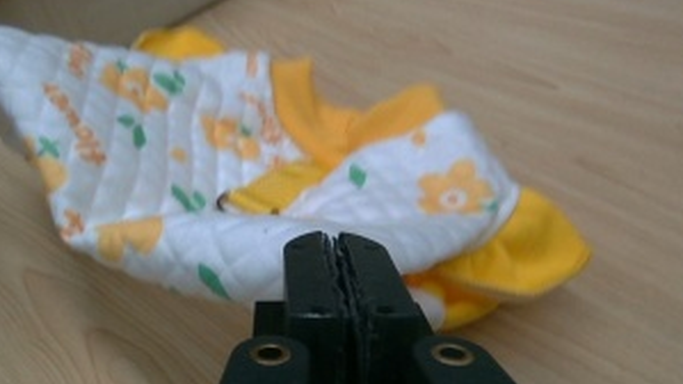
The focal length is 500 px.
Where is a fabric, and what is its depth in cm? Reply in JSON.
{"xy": [261, 163], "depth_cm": 21.7}
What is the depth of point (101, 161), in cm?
17.4
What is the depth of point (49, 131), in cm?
16.4
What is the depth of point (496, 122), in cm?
27.6
